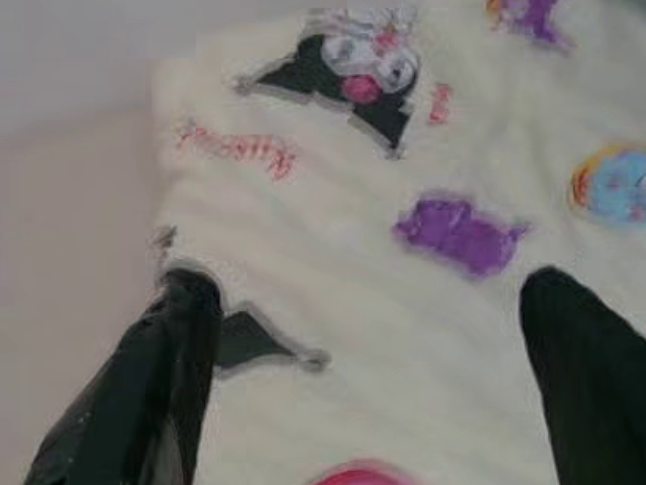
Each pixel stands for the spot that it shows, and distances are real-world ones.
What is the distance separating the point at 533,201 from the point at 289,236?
0.23 meters

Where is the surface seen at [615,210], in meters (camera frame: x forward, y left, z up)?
(0.576, -0.259, 0.028)

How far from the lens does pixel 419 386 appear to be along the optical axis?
451mm

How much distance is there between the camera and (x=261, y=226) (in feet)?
1.94

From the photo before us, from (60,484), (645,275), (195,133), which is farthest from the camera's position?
(195,133)

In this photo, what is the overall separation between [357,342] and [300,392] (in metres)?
0.06

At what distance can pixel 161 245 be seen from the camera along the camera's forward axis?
594mm

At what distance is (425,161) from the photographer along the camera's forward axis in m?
0.66

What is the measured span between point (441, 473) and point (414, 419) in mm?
43

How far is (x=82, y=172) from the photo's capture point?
80.4 centimetres

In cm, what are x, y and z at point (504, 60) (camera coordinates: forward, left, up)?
(78.0, -21.9, 22.0)

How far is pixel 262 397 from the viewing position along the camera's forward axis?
451 millimetres

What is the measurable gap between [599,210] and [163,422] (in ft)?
1.88

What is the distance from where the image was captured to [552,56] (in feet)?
2.56

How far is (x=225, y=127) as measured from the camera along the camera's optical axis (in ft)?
2.34

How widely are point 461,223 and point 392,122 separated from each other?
18.8 centimetres

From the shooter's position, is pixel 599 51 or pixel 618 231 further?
pixel 599 51

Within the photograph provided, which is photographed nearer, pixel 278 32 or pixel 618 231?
pixel 618 231

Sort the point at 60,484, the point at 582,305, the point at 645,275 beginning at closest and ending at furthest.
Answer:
the point at 60,484 → the point at 582,305 → the point at 645,275

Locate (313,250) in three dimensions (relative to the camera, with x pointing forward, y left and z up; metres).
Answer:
(0.568, 0.009, -0.007)

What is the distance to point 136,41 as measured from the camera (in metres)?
0.85

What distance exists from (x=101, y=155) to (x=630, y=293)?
0.63 meters

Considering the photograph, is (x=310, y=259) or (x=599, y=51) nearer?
(x=310, y=259)
